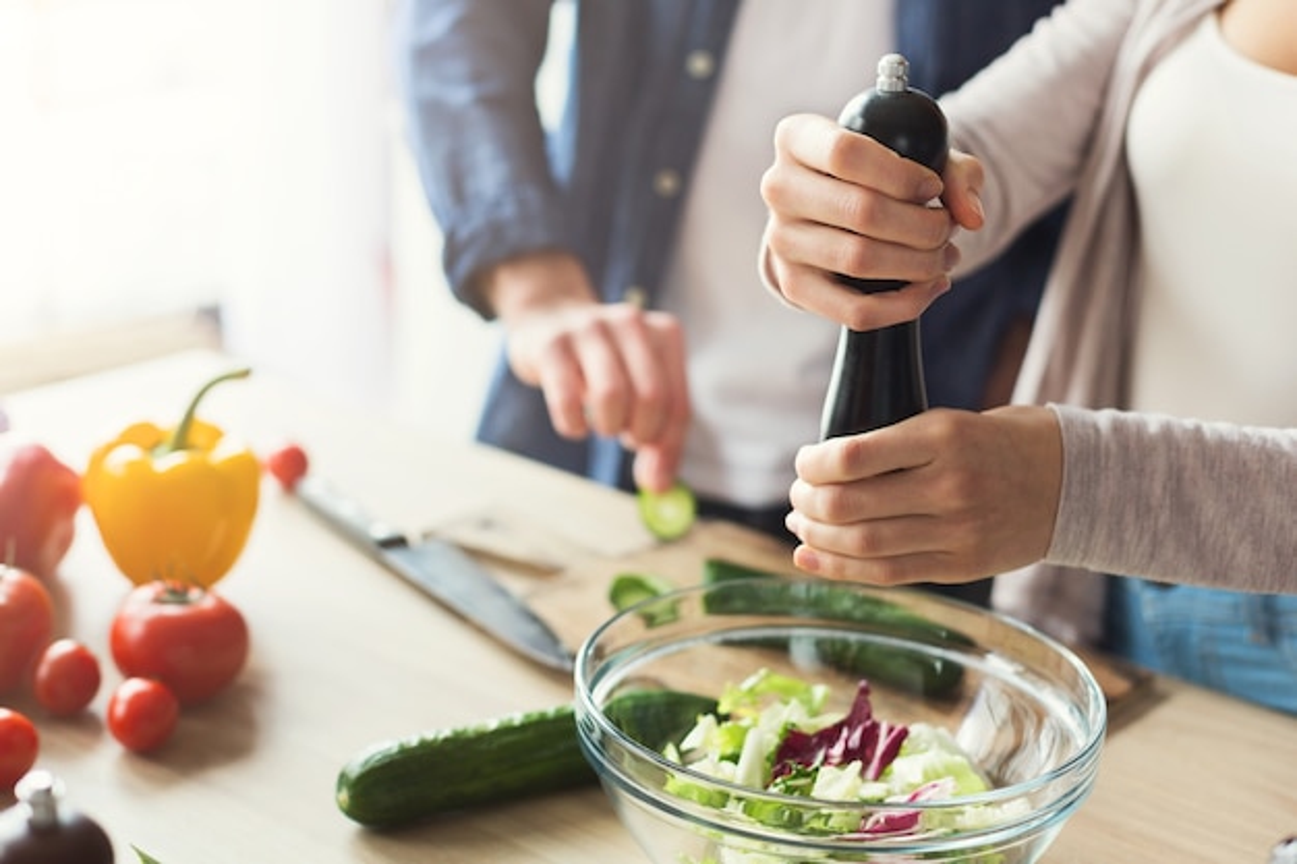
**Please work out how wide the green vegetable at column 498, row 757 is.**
approximately 4 cm

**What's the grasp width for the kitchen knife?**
approximately 3 cm

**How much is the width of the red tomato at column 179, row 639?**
approximately 8 cm

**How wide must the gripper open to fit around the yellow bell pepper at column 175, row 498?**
approximately 11 cm

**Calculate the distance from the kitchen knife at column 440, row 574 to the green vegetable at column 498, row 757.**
approximately 28 cm

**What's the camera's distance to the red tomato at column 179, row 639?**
approximately 139 cm

